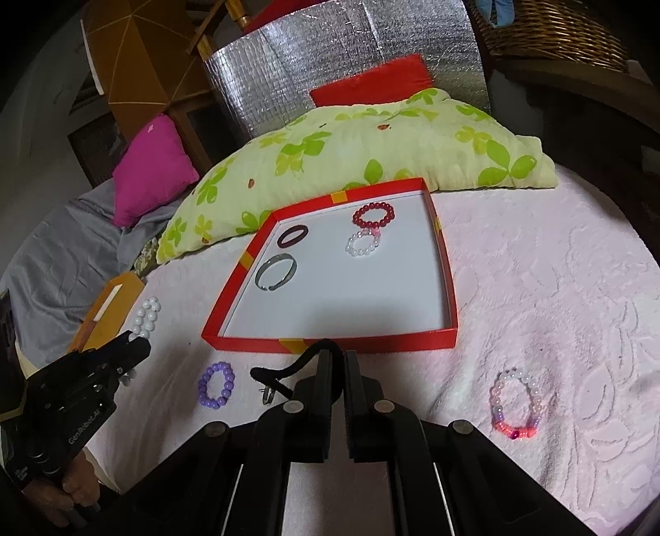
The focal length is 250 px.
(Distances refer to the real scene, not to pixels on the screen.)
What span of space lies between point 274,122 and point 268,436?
3.576 feet

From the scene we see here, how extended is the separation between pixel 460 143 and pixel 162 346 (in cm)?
56.0

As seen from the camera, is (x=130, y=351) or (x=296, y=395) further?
(x=130, y=351)

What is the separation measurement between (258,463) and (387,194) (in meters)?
0.388

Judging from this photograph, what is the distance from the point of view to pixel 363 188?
1.234ft

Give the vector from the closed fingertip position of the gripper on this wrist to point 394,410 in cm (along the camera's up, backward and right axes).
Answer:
(-0.5, 5.1, 2.0)

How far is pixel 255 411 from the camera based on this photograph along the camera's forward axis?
0.212 metres

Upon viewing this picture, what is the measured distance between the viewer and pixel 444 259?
0.238 metres

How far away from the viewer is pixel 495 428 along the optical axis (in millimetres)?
136

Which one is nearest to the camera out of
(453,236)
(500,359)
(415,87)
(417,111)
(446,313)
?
(500,359)

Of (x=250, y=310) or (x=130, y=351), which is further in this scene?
(x=250, y=310)

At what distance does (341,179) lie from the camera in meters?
0.377

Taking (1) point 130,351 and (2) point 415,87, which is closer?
(1) point 130,351

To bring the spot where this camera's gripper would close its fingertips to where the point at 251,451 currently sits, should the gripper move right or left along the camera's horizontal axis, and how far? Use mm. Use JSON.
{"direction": "left", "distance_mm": 24}

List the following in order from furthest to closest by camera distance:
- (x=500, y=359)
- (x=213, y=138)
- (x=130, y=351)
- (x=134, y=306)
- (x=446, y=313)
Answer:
(x=213, y=138), (x=134, y=306), (x=446, y=313), (x=500, y=359), (x=130, y=351)

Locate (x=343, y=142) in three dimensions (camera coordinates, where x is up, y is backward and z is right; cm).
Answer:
(24.5, -36.7, 1.6)

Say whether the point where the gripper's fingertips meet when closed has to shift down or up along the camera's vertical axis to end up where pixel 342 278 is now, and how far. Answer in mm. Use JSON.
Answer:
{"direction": "up", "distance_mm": 50}

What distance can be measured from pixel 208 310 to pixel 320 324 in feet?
0.657

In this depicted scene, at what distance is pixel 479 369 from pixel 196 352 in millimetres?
327

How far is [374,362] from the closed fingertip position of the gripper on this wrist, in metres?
0.090

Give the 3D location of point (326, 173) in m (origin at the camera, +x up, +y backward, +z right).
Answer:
(0.189, -0.380, -0.013)

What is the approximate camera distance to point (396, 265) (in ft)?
0.901

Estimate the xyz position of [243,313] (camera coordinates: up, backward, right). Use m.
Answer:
(-0.029, -0.309, -0.116)

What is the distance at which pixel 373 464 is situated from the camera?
5.92 inches

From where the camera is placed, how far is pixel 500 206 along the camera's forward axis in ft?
0.969

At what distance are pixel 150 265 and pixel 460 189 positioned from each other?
775 mm

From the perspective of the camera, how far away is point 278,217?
438mm
